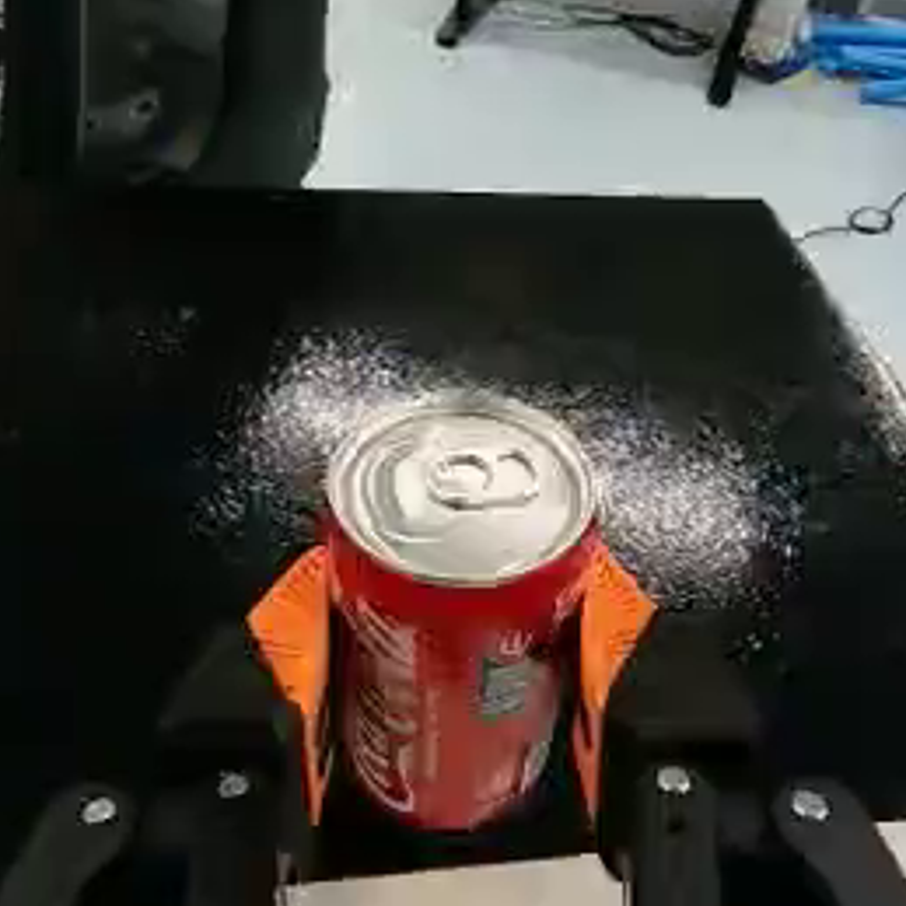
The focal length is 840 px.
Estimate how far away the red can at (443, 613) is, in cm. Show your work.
Physical span ~ 4.5 cm
Edge pixels: (344, 613), (568, 613)
Span in the image = 568 - 344 = 224 px
Distance from the camera = focal length * physical span / span in the image = 840 * 4.5 / 224 = 16.9 cm
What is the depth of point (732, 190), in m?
2.256
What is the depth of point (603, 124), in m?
2.443
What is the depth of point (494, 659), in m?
0.167
